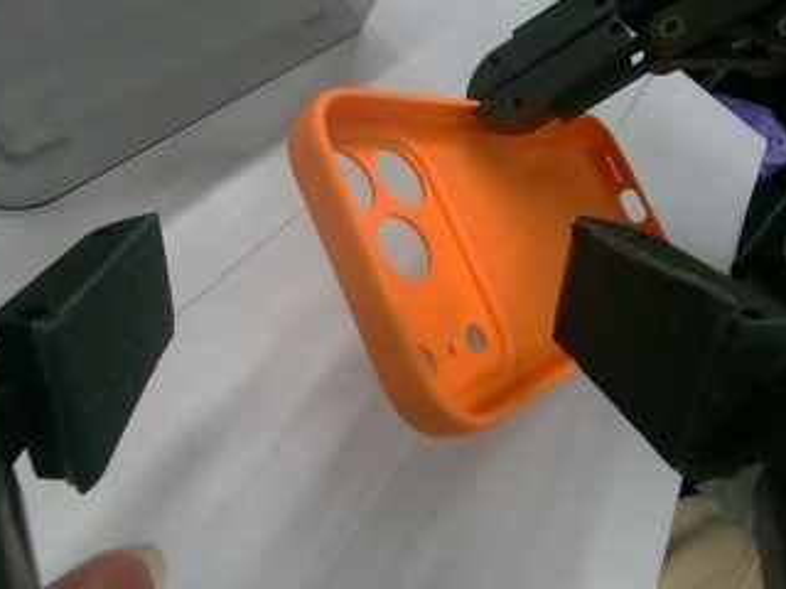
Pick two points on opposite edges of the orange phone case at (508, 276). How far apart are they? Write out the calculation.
Physical span ≈ 7.4 cm
Edges: (436, 100), (553, 383)
Apparent span = √((553 - 436)² + (383 - 100)²) = 306 px
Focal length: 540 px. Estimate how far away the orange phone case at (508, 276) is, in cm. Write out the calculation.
Depth = focal length · physical span / apparent span = 540 · 7.4 / 306 = 13.1 cm
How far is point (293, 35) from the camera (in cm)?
23.1
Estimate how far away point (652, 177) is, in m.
0.35
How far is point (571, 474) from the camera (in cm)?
21.4
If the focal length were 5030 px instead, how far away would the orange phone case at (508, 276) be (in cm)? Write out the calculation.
Depth = focal length · physical span / apparent span = 5030 · 7.4 / 306 = 121.6 cm
